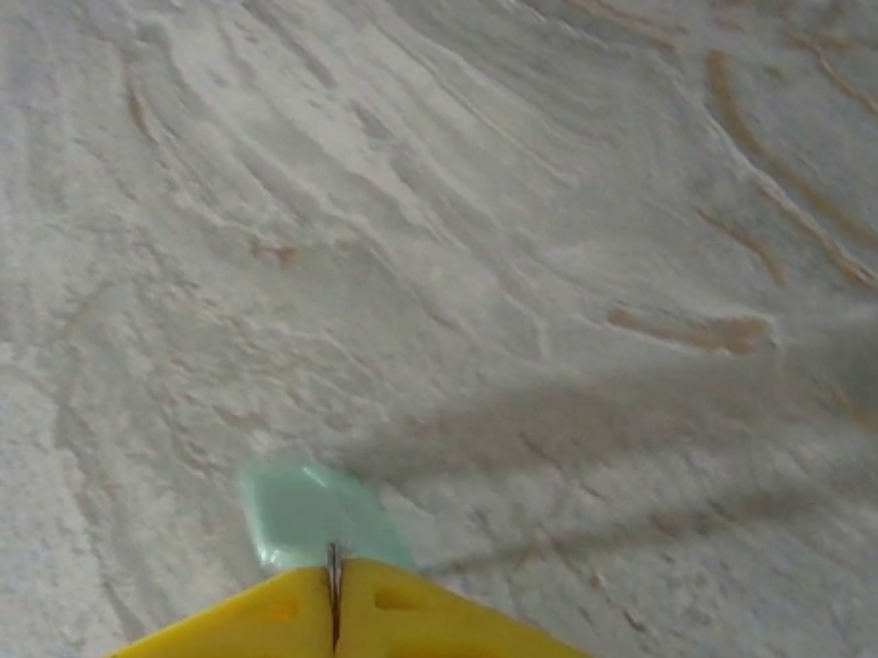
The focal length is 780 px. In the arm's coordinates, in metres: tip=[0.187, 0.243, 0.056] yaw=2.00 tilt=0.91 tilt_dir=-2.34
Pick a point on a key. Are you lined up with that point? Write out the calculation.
Key: pixel (334, 595)
Spot straight below the gripper: (441, 611)
Gap right in the image ≈ 0.005 m, ignoring height (the point only appears left of the landing spot because of the viewpoint)
Gap up in the image ≈ 0.001 m
Image right, in the arm's axes = (cos(yaw), sin(yaw)) = (cos(2.00), sin(2.00)) = (-0.416, 0.909)
Image up, in the arm's axes = (-sin(yaw), cos(yaw)) = (-0.909, -0.416)
Move = gap right × image right + gap up × image up = 0.005 × (-0.416, 0.909) + 0.001 × (-0.909, -0.416) = (-0.003, 0.004) m
Target = tip + move = (0.187, 0.243) + (-0.003, 0.004) = (0.184, 0.247) m
Distance to move = √((-0.003)² + 0.004²) = 0.005 m
Lined up (within 0.02 m)? 0.005 < 0.02, so yes
